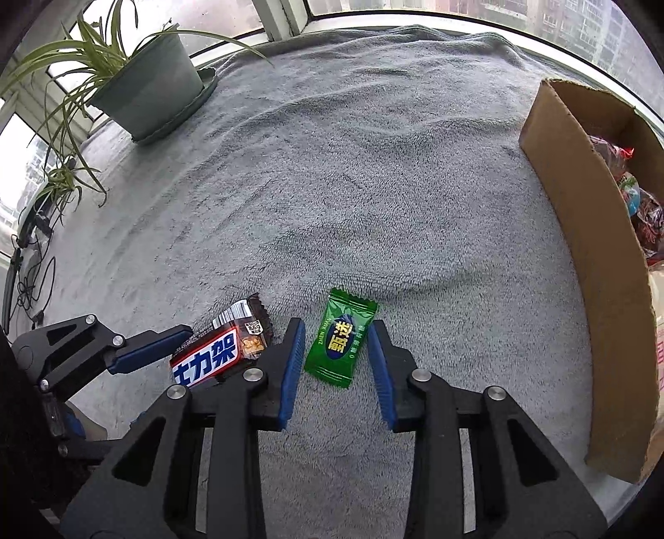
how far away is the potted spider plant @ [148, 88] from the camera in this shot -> 0.177 meters
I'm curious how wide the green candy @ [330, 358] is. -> 0.021 meters
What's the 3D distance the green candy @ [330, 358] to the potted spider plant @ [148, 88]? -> 0.320 meters
